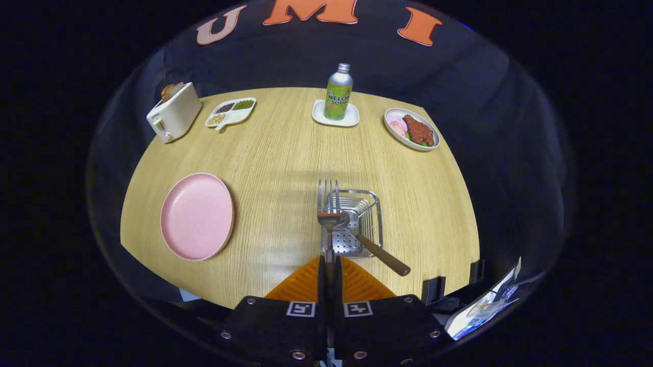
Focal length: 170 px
<question>Measure the straight-line distance from the divided snack tray at 231,111 to the spot at 463,236. I need it in inches. Don't guess: give 'None' if it isn't shown.</question>
<answer>29.6 in</answer>
<question>Point to the pink plate, then give the depth in inches. Don't guess: give 'None' if it isn't shown.</question>
<answer>197,215, 10.2 in</answer>
<question>Which one is closer to the lens, the spot at 299,310 or the green soda bottle, in this image? Don't guess: give 'None' if it isn't shown.</question>
<answer>the spot at 299,310</answer>
